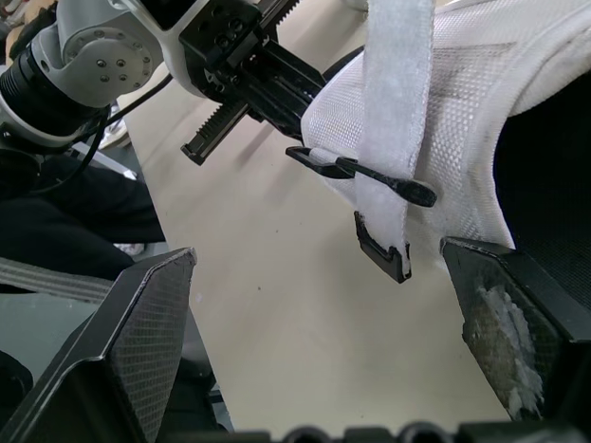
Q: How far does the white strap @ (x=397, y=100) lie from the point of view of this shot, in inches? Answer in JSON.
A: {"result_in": 3.6}
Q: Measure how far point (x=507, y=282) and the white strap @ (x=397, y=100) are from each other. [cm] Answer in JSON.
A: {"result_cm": 4.9}
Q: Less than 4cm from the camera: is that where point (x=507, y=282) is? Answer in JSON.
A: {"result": false}
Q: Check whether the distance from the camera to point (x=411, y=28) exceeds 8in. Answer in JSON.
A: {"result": false}
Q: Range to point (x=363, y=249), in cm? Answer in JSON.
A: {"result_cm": 13.4}
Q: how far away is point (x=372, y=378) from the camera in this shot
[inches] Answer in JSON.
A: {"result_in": 5.6}
